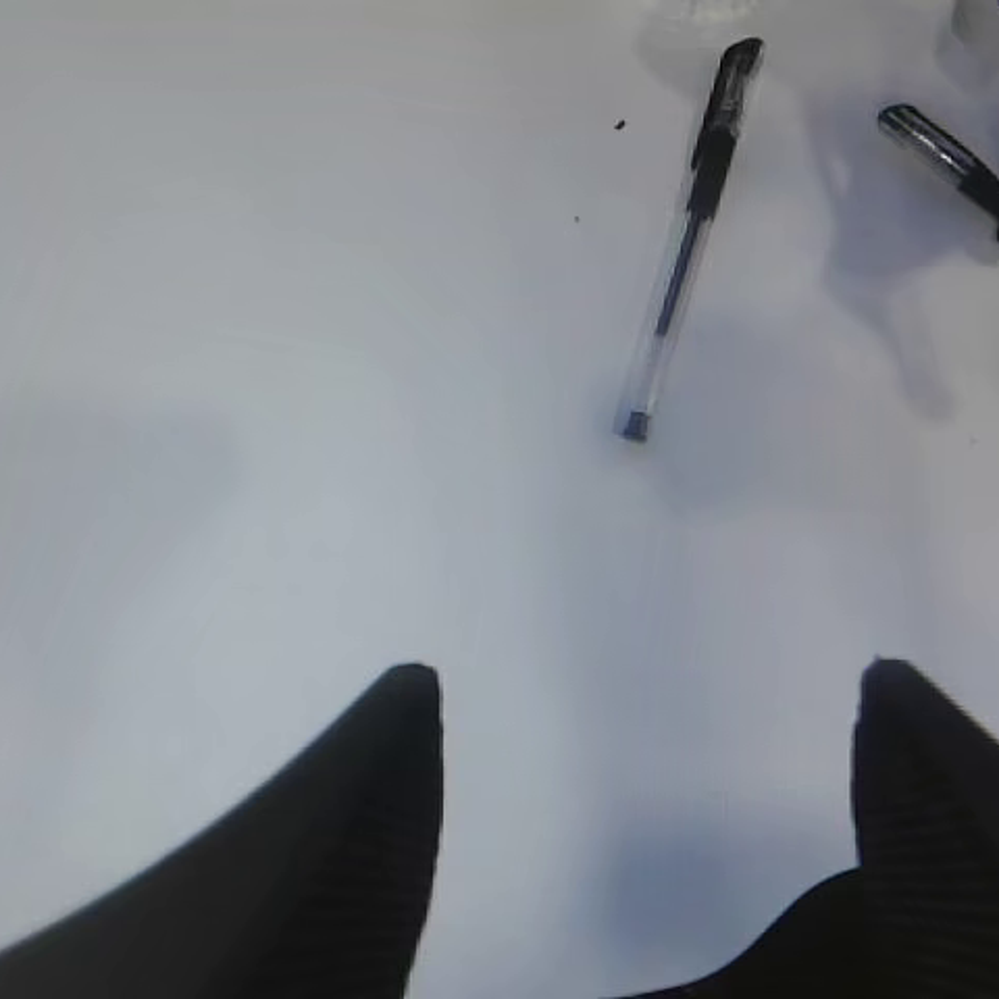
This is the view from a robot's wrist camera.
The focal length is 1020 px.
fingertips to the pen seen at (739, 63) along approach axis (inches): 11.3
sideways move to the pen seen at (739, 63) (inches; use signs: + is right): +1.3
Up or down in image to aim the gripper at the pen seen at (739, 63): up
